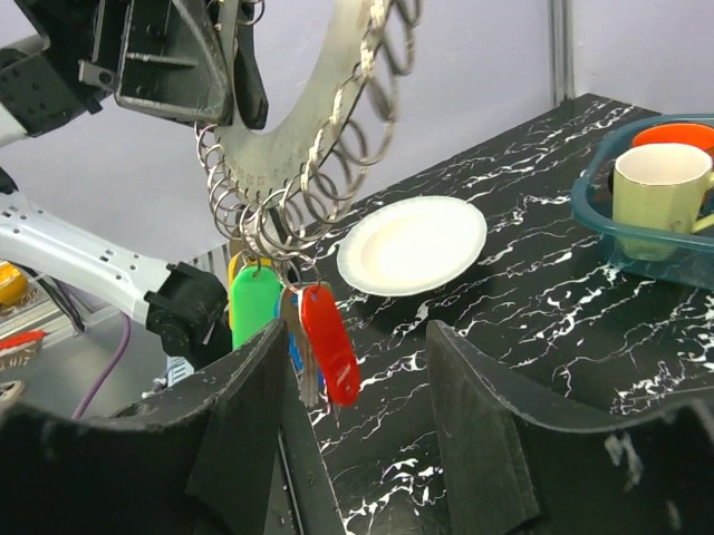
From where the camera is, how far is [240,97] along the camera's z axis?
0.627 ft

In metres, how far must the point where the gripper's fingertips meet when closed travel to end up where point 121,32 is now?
0.20

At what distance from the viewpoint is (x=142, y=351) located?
66.1cm

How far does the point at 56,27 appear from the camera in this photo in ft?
0.93

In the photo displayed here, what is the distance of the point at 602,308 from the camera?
1.543 ft

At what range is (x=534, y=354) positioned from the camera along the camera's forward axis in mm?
454

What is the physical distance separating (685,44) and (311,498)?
2.590 feet

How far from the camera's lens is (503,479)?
70mm

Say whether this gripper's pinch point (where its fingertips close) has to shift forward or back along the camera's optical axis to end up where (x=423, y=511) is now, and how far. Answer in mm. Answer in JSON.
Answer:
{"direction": "forward", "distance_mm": 226}

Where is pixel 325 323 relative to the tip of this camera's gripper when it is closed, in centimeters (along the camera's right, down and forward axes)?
(-1.1, -0.1, 0.9)

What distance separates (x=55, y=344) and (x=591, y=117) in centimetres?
101.9

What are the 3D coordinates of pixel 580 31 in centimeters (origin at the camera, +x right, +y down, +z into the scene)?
(40.0, -43.9, 78.8)

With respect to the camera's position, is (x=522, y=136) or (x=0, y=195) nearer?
(x=0, y=195)

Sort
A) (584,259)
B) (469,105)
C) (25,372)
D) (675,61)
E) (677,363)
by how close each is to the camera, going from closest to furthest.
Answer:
1. (677,363)
2. (584,259)
3. (675,61)
4. (25,372)
5. (469,105)

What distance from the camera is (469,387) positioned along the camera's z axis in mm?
91

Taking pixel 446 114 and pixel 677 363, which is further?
pixel 446 114

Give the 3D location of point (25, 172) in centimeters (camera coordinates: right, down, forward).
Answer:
(-51.2, -15.2, 65.8)

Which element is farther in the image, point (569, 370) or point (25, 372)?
point (25, 372)

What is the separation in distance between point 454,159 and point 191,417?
0.79 m

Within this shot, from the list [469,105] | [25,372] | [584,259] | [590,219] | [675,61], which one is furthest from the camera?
[469,105]

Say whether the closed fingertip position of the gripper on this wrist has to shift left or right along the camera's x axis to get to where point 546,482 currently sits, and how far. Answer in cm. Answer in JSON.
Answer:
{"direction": "right", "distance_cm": 2.6}

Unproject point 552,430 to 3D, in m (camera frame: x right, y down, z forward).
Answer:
(0.023, 0.019, 0.053)

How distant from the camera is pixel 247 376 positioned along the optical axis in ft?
0.32

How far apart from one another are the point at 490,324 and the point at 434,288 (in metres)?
0.10

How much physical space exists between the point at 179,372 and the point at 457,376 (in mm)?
583

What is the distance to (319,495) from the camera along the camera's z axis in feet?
1.36

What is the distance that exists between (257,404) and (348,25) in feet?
0.31
